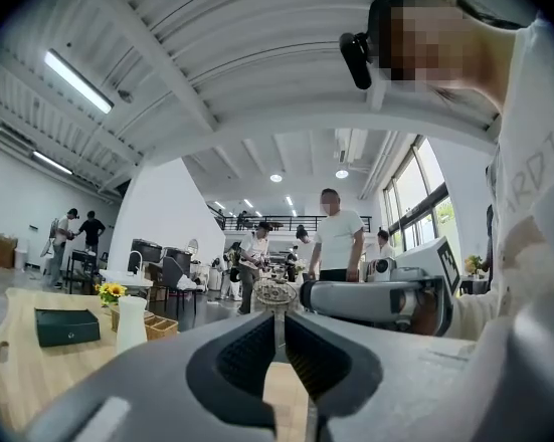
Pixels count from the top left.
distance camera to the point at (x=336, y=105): 1372 millimeters
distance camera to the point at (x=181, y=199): 3597 millimeters
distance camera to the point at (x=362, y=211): 6391 millimeters
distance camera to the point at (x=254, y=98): 1507 millimeters
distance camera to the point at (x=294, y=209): 7190 millimeters
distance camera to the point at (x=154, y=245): 2385 millimeters
